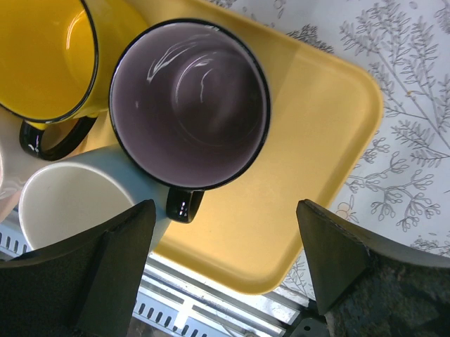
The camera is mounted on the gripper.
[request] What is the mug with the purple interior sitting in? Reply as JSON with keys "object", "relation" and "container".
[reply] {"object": "purple mug", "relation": "in", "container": "yellow tray"}
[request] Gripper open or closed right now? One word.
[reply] Open
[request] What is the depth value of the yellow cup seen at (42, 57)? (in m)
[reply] About 0.206 metres.
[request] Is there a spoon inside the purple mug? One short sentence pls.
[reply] No, the purple mug is empty.
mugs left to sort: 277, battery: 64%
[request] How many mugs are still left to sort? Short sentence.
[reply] There are 277 mugs left to sort.
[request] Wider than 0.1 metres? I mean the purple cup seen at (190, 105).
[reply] No
